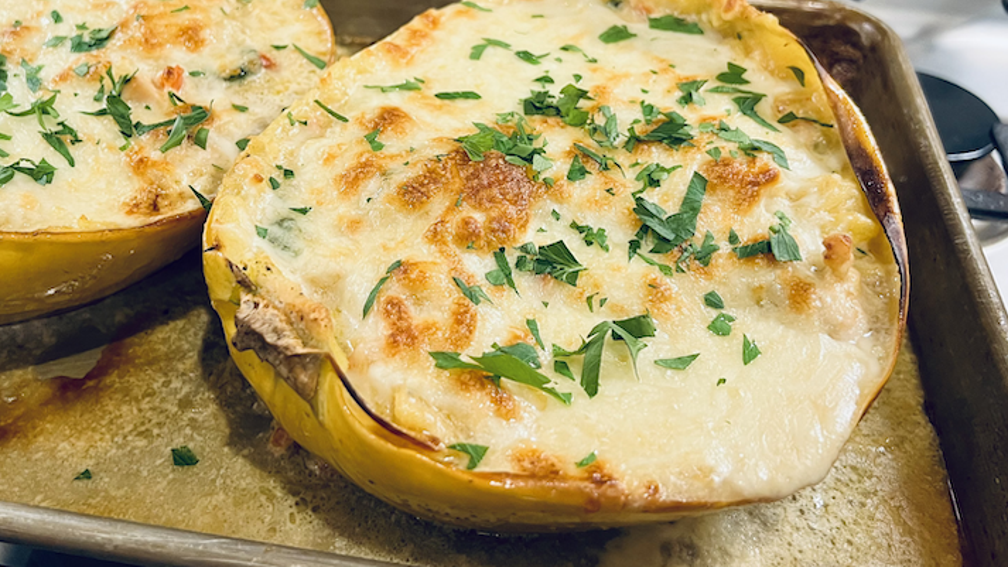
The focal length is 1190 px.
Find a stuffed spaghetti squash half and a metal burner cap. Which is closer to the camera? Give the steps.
Stuffed spaghetti squash half: at (566, 258), depth ≈ 25.4 cm
Metal burner cap: at (959, 119), depth ≈ 35.1 cm
Depths: 25.4 < 35.1
Answer: stuffed spaghetti squash half
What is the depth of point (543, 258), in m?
0.25
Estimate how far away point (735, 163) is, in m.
0.27
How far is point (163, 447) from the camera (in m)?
0.27
